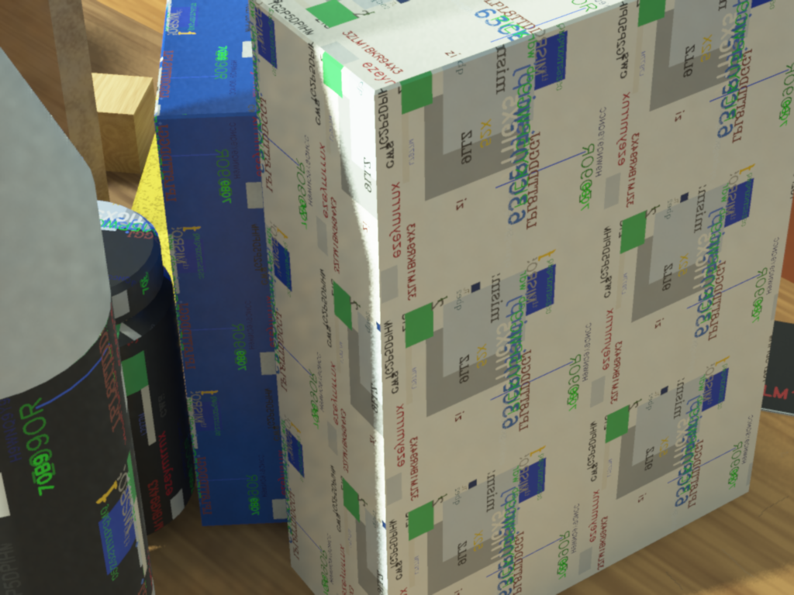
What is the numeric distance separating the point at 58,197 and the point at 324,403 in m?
0.12

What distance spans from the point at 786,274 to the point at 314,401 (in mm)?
1329

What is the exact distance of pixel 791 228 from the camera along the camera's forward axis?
1.85 m

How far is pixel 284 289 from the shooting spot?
516mm

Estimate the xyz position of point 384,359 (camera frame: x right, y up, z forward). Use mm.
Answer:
(-3, -17, 477)

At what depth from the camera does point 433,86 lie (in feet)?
1.43

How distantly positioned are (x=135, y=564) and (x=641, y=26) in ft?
0.69

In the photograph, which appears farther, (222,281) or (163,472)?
(163,472)

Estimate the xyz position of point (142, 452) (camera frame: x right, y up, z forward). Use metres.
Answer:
(-0.083, -0.051, 0.579)

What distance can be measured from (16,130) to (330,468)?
162mm

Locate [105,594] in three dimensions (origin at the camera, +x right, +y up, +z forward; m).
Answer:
(-0.083, -0.085, 0.504)

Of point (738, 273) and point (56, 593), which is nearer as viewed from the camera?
point (56, 593)

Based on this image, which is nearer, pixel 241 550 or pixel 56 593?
pixel 56 593

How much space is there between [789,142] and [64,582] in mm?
248

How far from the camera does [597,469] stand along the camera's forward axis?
56.3 centimetres

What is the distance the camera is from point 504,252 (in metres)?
0.48

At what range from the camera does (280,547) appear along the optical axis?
60.8 centimetres

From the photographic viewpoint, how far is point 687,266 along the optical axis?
1.749 feet

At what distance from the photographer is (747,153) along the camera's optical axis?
1.710 ft

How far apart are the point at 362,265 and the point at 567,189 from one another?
0.204 ft

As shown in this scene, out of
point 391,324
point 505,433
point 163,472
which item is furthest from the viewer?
point 163,472

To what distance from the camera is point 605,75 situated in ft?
1.54

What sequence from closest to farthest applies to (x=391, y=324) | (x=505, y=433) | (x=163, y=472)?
(x=391, y=324) → (x=505, y=433) → (x=163, y=472)
